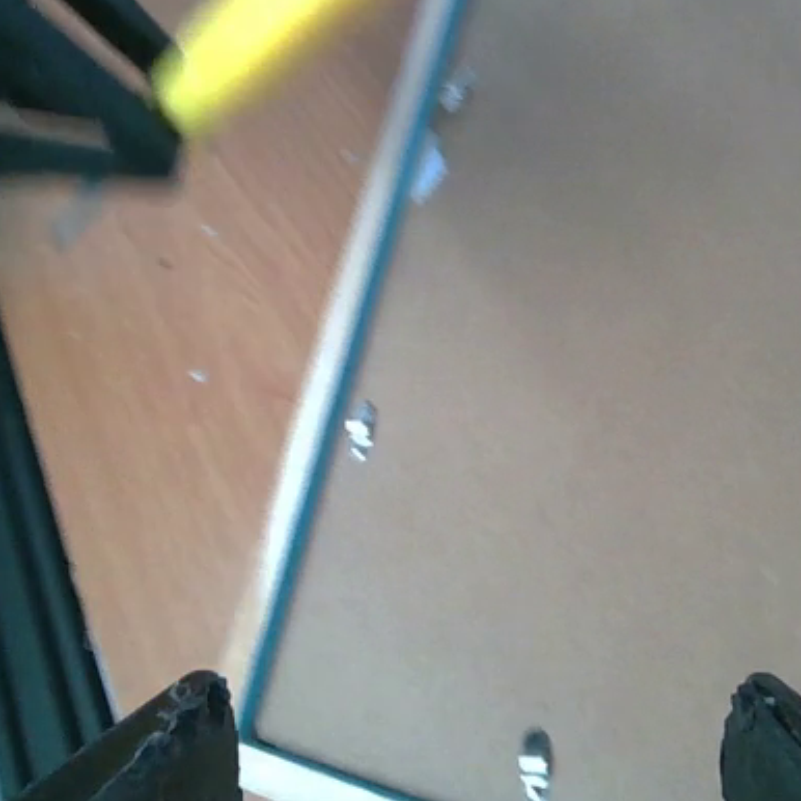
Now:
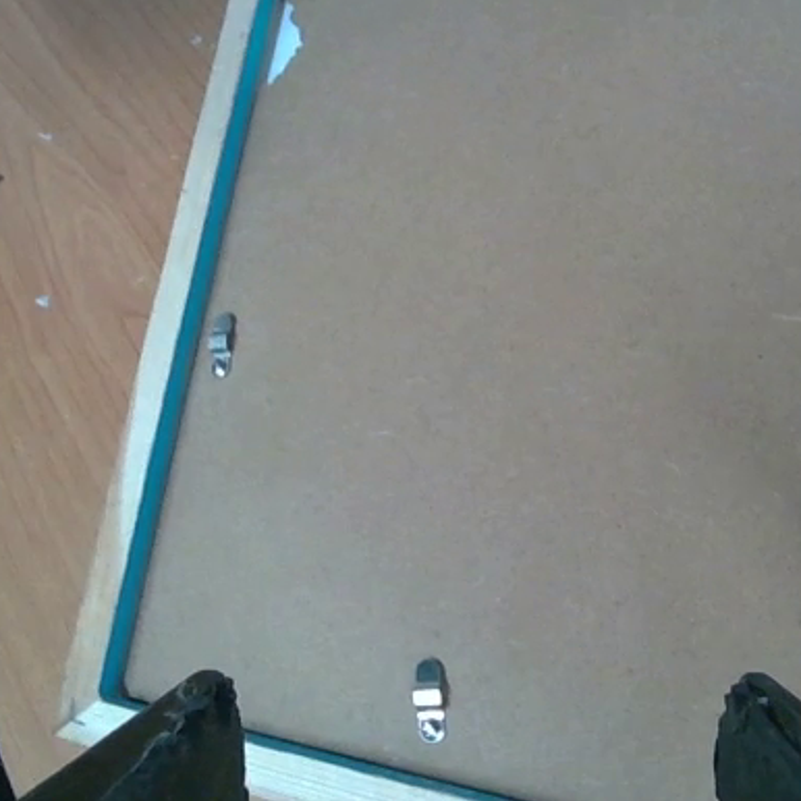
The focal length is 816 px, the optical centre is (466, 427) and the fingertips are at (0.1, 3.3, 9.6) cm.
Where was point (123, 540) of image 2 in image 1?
[262, 598]
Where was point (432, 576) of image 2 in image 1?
[544, 654]
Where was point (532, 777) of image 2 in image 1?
out of view
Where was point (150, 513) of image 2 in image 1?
[288, 576]
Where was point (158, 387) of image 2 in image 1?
[302, 462]
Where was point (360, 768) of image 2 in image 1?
out of view
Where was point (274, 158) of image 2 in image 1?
[416, 268]
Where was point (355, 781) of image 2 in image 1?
out of view
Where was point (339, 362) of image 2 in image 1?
[467, 455]
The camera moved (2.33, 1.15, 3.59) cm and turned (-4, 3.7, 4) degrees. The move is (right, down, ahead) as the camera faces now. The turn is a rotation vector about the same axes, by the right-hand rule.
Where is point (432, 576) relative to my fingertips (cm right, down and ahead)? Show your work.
In image 1: (544, 654)
Lens distortion: small
Corrected for the turn = (544, 654) rotated by (4, -3.7, -4) degrees = (504, 589)
Disparity in x = 504 − 432 = 72 px
Pixels from centre = 504 − 466 = 38 px
Depth = (focal length × move right − pixels from centre × move ahead) ÷ disparity = (816 × 2.33 − 38 × 3.59) ÷ 72 = (1901.28 − 136.42) ÷ 72 = 1764.86 ÷ 72 = 24.5 cm
Right of the camera = (x − centre x) × depth ÷ focal length = (432 − 466) × 24.5 ÷ 816 = -1.0 cm
Down from the camera = (y − centre y) × depth ÷ focal length = (576 − 427) × 24.5 ÷ 816 = 4.5 cm
From the fingertips = (right, down, depth) − fingertips = (-1.0, 4.5, 24.5) − (0.1, 3.3, 9.6) = (-1.1, 1.2, 14.9) cm
Would closing now pinch that exact spot? no
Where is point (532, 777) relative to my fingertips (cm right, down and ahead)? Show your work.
In image 1: out of view, so can't triangulate
Depth by eye ≈ 22.7 cm
Right of the camera = (x − centre x) × depth ÷ focal length = (532 − 466) × 22.7 ÷ 816 = 1.8 cm
Down from the camera = (y − centre y) × depth ÷ focal length = (777 − 427) × 22.7 ÷ 816 = 9.7 cm
From the fingertips = (right, down, depth) − fingertips = (1.8, 9.7, 22.7) − (0.1, 3.3, 9.6) = (1.7, 6.4, 13.1) cm
Would closing now pinch that exact spot? no
